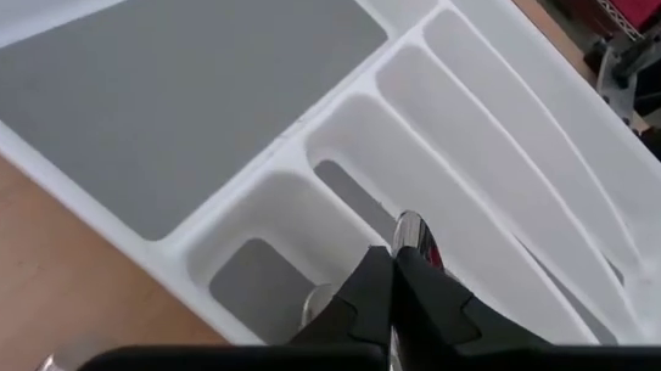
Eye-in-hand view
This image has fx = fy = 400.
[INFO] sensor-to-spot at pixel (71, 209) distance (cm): 14.3
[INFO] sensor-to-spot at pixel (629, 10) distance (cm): 149.6
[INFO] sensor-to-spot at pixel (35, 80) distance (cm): 15.4
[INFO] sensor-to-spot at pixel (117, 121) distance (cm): 16.1
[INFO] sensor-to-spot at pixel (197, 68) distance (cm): 18.8
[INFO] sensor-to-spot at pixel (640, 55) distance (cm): 39.5
